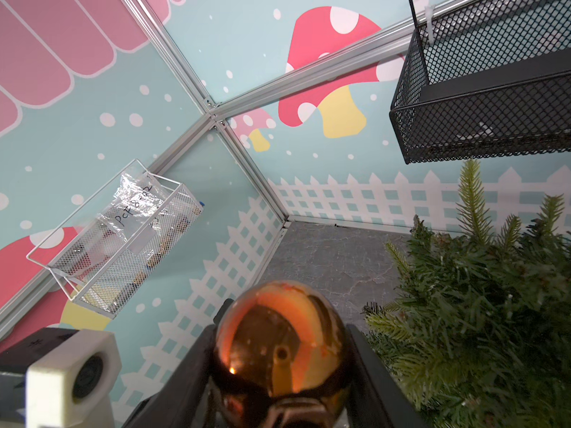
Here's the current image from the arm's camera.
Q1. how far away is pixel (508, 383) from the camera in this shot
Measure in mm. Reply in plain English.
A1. Pixel (508, 383) appears at a camera distance of 126 millimetres.

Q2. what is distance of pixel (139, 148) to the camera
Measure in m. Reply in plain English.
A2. The distance between the lens and pixel (139, 148) is 0.560 metres.

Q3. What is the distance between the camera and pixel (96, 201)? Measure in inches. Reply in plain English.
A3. Pixel (96, 201) is at a depth of 19.8 inches.

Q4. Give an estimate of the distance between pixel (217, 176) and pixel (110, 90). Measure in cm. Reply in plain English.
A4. Pixel (110, 90) lies at a distance from pixel (217, 176) of about 30.8 centimetres.

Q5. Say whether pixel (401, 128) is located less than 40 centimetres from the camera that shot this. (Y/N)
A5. Y

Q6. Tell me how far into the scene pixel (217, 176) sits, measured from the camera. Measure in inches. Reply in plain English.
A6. Pixel (217, 176) has a depth from the camera of 28.4 inches.

